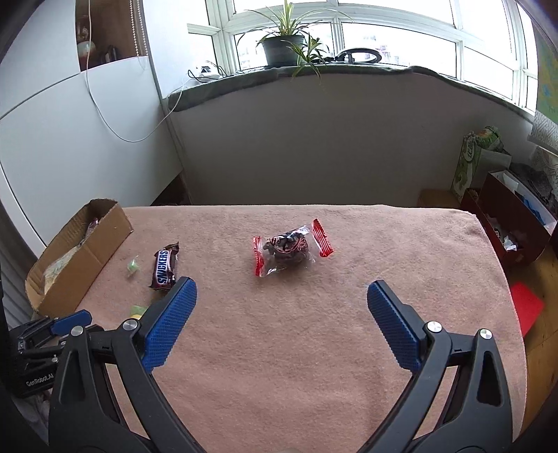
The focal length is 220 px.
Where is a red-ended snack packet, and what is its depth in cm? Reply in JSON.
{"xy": [295, 247], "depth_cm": 22.4}
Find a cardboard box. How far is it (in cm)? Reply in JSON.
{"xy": [99, 250], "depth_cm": 25.9}
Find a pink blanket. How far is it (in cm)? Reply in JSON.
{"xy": [281, 360], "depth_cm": 15.8}
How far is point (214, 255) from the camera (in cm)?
26.4
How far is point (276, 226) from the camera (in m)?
0.288
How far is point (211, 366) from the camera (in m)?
0.157
